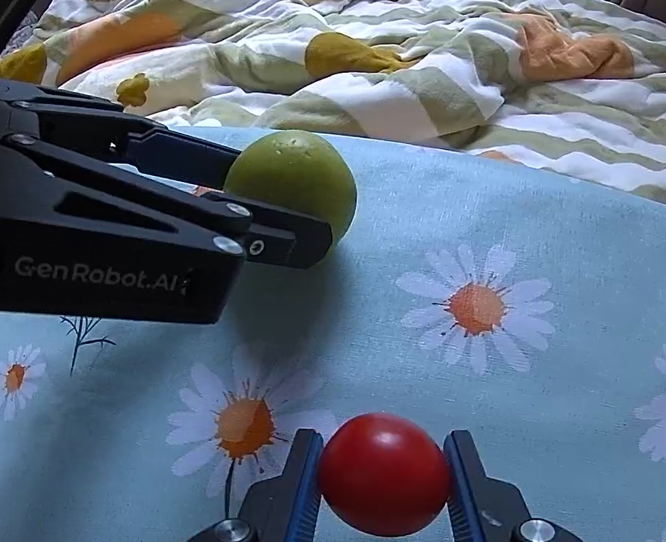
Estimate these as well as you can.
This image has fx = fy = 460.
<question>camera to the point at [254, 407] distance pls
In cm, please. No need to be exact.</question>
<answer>Around 16 centimeters.</answer>
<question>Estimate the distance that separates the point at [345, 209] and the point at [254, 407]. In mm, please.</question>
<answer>Around 80 millimeters.</answer>
